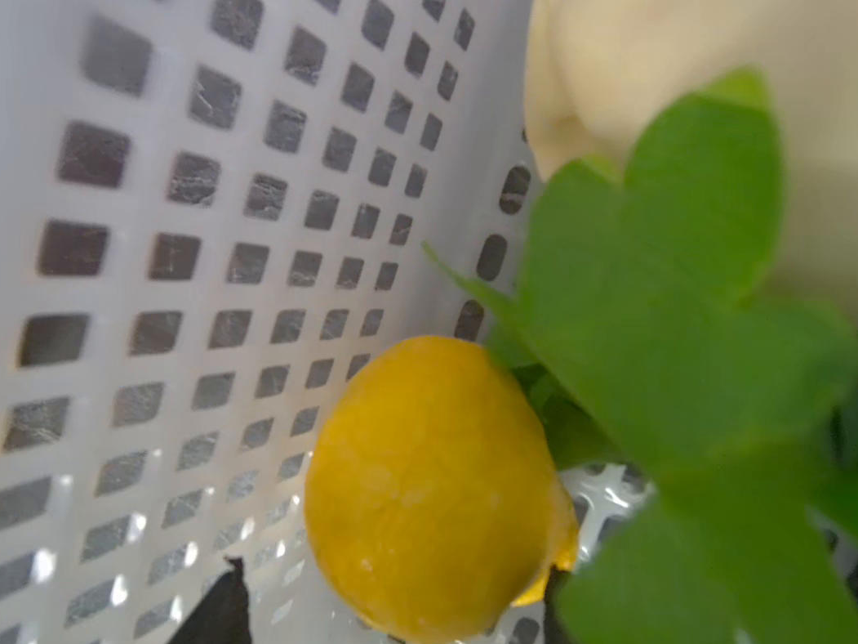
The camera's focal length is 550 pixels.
In standard image coordinates, where y grows downward, which of the yellow lemon or the cream cabbage has the smaller y value?
(A) the cream cabbage
(B) the yellow lemon
-> A
If the items were listed from top to bottom as they appear in the image, would the yellow lemon come after the cream cabbage?
(A) no
(B) yes
-> B
To increase the gap between the yellow lemon and the cream cabbage by moving only the yellow lemon, do I sweep it right or left in the image?
(A) right
(B) left
-> B
Would the yellow lemon lead if the yellow lemon and the cream cabbage got reeled in toward the camera together?
(A) yes
(B) no
-> B
